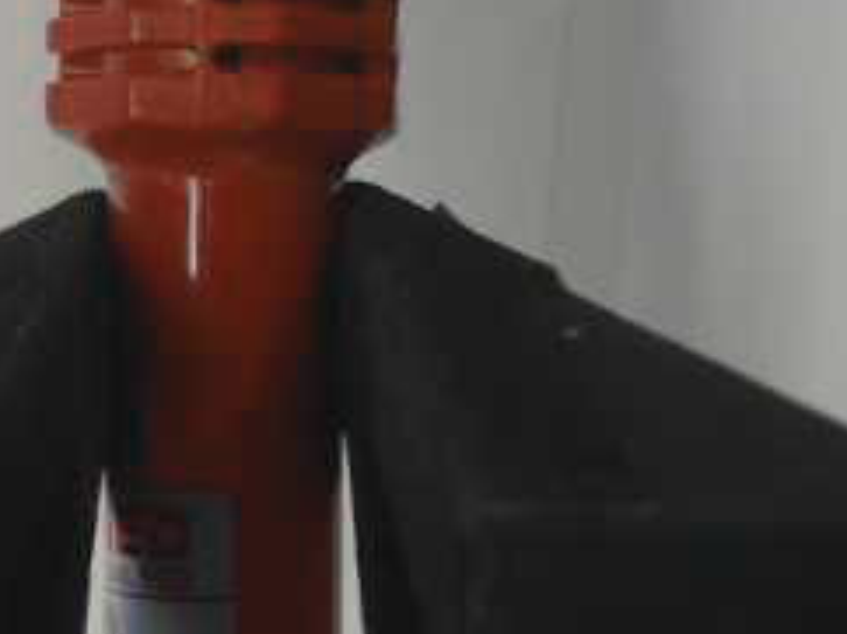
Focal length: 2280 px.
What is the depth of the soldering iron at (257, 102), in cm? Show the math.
Actual size ~ 2.3 cm
Endpoints: (50, 99), (393, 104)
Size in pixels = sqrt((393 - 50)**2 + (104 - 99)**2) = 343 px
Depth = focal length * actual size / size in pixels = 2280 * 2.3 / 343 = 15.3 cm
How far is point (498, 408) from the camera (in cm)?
10.2
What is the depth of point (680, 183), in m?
0.23
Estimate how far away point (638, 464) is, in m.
0.09
